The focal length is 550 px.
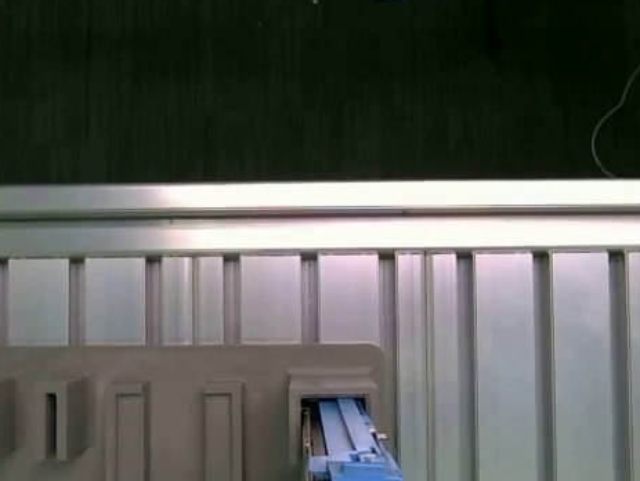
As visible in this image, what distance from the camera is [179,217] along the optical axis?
0.28m

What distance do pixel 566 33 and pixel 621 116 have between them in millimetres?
205

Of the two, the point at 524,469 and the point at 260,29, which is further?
the point at 260,29

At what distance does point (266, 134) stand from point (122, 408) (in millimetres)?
894

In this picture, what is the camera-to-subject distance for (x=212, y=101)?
1.10 metres

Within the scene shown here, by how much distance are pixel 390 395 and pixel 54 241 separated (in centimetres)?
18.8

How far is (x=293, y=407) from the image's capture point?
236 millimetres

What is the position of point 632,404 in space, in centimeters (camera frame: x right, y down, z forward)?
(16.0, 8.4, 27.5)

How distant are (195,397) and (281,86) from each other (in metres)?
0.93

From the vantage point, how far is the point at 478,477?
0.27 m

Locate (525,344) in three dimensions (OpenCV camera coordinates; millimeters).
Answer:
(106, 54, 278)

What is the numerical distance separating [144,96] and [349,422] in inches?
40.97

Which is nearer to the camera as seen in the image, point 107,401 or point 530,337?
point 107,401

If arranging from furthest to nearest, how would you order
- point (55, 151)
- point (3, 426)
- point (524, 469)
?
1. point (55, 151)
2. point (524, 469)
3. point (3, 426)

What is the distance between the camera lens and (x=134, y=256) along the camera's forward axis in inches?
10.93

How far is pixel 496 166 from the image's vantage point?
1113 mm

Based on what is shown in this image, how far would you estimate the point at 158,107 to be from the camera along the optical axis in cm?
110.0

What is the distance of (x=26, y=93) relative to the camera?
3.605 ft

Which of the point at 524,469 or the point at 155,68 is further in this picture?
the point at 155,68

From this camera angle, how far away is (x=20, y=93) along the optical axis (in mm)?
1099

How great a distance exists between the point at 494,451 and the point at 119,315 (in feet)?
0.67

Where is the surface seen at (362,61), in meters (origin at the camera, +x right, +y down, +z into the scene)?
(0.086, -0.359, 1.126)

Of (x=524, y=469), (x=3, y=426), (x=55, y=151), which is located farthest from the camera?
(x=55, y=151)
